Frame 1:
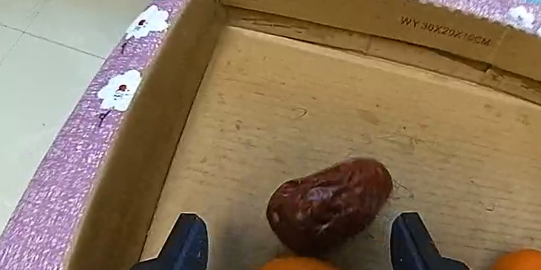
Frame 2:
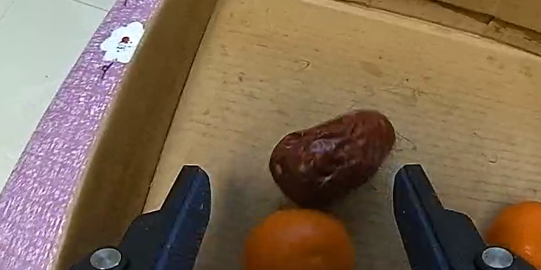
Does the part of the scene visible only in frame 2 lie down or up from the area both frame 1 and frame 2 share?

down

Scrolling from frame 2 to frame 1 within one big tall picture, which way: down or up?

up

